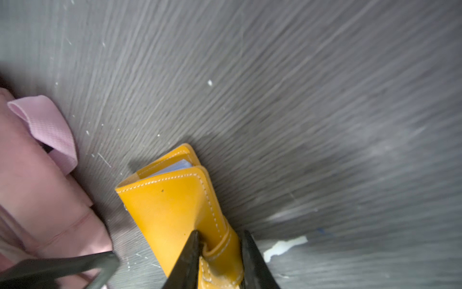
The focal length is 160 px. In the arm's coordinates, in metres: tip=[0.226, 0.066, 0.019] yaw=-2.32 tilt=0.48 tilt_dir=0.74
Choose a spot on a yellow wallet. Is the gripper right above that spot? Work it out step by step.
Yellow wallet: pixel (170, 207)
Where the gripper would land: (220, 237)
Offset right in the picture: about -0.028 m
Offset up in the picture: about 0.017 m
Picture right, in the arm's axes = (cos(yaw), sin(yaw)) = (cos(-2.32), sin(-2.32)) = (-0.681, -0.732)
Picture up, in the arm's axes = (-sin(yaw), cos(yaw)) = (0.732, -0.681)
Move = offset right * picture right + offset up * picture up = -0.028 * (-0.681, -0.732) + 0.017 * (0.732, -0.681) = (0.032, 0.009) m
Target = tip + move = (0.226, 0.066) + (0.032, 0.009) = (0.258, 0.075) m
Distance to move = sqrt(0.032^2 + 0.009^2) = 0.033 m
Lined up (within 0.02 m)? 0.033 >= 0.02, so no
